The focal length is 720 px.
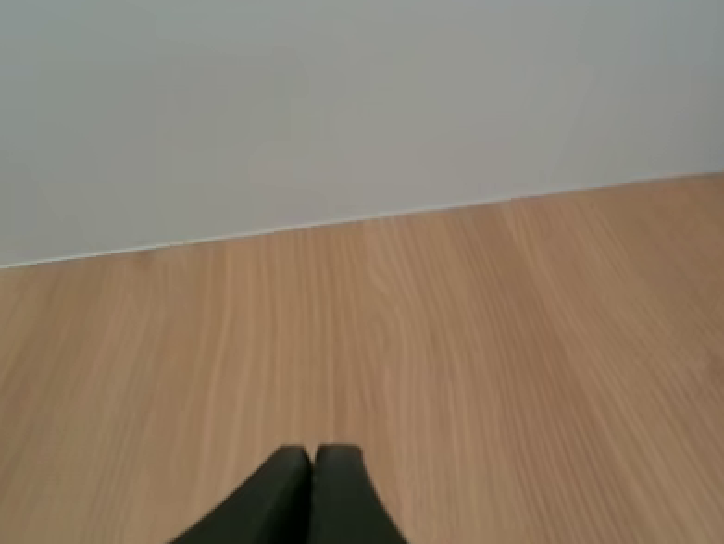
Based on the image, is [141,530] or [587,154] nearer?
[141,530]

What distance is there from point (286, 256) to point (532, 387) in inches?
6.71

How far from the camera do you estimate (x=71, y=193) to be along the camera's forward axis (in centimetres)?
41.6

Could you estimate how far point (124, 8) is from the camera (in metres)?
0.359

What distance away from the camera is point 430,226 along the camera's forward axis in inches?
16.76

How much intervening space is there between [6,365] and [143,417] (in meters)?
0.092

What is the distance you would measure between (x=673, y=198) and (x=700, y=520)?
0.231 metres

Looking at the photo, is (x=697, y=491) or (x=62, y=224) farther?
(x=62, y=224)

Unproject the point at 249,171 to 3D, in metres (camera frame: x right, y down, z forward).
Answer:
(-0.064, -0.058, 0.416)

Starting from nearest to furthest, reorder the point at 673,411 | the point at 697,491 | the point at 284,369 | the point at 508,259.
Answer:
the point at 697,491, the point at 673,411, the point at 284,369, the point at 508,259

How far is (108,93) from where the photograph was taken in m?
0.384

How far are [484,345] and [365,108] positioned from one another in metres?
0.152

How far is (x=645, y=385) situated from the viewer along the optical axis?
0.300 metres

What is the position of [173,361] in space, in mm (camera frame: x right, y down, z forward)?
(-91, 43, 350)

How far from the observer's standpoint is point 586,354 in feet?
1.051

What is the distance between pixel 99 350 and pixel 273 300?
90 mm

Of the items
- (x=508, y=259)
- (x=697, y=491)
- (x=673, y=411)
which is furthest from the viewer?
(x=508, y=259)

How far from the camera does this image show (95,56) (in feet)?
1.221

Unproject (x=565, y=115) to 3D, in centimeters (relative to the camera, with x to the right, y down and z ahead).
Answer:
(11.8, -9.1, 41.2)

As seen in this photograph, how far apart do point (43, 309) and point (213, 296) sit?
0.311ft

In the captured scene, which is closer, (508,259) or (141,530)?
(141,530)

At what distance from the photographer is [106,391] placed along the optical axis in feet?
1.106

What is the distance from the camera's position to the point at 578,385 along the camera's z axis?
304 millimetres
